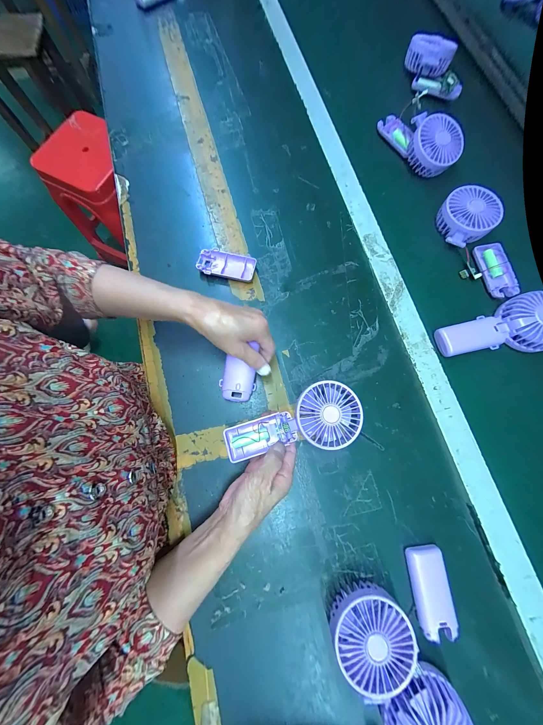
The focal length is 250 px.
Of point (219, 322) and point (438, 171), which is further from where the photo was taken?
point (438, 171)

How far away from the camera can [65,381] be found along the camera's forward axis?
0.683 feet

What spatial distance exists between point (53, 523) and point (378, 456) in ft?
1.170

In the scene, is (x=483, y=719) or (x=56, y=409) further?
(x=483, y=719)

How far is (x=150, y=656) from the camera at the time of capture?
0.832ft

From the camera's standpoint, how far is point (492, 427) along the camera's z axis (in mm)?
502

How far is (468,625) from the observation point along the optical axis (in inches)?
12.91

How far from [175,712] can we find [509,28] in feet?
7.770

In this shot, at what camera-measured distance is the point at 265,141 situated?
0.489 m

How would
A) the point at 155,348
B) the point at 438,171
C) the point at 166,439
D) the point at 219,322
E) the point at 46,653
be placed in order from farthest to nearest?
the point at 438,171
the point at 155,348
the point at 166,439
the point at 219,322
the point at 46,653

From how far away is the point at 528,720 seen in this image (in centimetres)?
30.5

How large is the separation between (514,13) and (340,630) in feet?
4.302

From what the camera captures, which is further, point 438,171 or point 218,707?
point 438,171

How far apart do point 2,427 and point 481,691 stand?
1.862 feet

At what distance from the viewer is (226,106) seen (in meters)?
0.511

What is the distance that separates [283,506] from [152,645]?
18.3 cm

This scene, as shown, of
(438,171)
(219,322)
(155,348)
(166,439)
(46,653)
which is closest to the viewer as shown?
(46,653)

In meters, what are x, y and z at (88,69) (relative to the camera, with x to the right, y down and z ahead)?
(-1.184, -1.901, 1.554)

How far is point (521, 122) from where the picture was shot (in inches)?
29.92

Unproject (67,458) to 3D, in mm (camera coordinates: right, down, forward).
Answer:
(-155, 72, 191)

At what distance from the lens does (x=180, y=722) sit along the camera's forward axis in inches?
37.01

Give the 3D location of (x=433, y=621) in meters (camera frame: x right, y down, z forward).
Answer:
(0.193, 0.306, 0.311)

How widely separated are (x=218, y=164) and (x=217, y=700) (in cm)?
79.4
